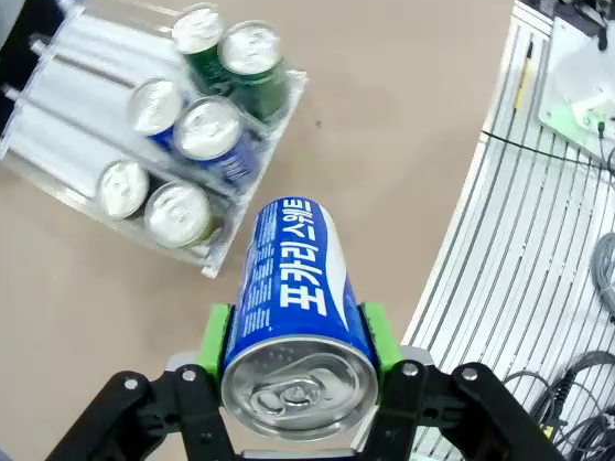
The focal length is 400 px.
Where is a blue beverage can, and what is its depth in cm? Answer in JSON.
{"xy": [299, 378], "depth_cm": 11.0}
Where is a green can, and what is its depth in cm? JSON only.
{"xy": [249, 47], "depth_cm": 31.3}
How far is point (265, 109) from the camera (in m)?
0.391
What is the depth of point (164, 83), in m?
0.311
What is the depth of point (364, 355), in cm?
10.8
